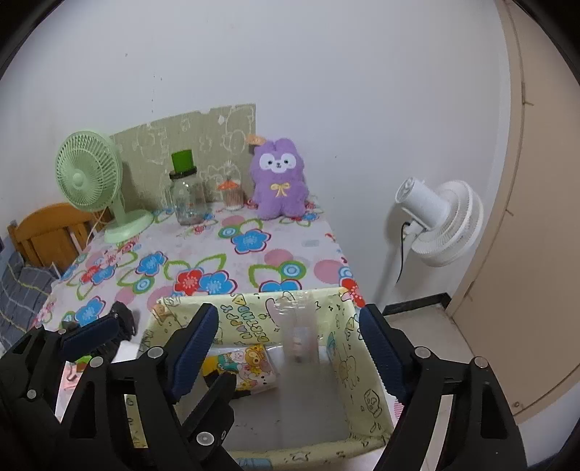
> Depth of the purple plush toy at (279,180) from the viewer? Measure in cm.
51.1cm.
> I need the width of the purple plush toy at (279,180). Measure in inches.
5.1in.
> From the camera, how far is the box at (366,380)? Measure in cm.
14.0cm.
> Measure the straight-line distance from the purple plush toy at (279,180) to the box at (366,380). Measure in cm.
45.9cm.
